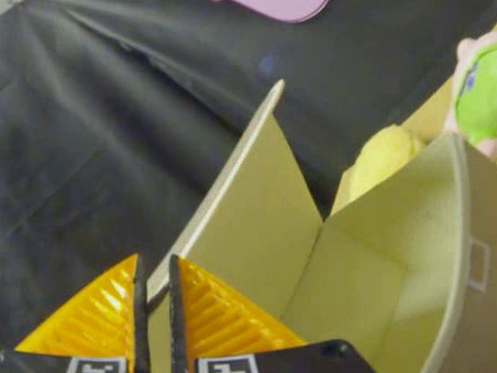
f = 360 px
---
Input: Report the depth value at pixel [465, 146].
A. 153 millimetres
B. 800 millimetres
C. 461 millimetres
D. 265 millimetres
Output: D.
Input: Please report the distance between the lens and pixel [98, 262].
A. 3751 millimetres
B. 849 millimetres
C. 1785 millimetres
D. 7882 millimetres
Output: B.
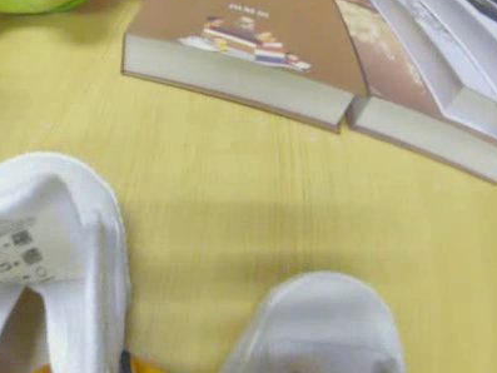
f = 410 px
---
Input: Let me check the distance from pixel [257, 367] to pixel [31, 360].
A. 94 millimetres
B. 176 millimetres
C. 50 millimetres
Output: A.
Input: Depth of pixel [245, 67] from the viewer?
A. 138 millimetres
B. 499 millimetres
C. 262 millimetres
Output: C.
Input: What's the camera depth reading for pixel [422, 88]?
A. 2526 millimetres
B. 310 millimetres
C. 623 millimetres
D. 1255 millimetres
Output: B.
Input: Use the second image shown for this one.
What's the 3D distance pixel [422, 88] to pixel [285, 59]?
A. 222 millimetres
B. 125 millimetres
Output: B.
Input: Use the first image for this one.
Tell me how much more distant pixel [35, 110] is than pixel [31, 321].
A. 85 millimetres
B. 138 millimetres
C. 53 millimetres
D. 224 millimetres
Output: D.
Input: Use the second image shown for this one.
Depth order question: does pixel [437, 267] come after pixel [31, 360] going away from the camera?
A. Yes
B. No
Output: A.
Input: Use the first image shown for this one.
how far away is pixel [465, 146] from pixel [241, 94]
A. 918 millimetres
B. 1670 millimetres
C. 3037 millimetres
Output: A.
